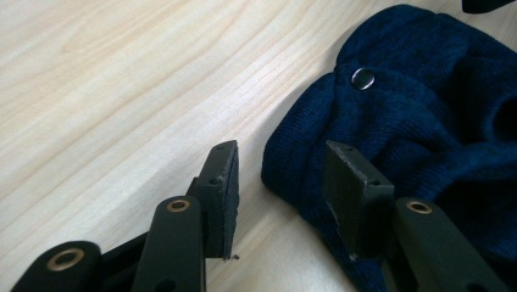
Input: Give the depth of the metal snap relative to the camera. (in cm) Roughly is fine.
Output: 15 cm
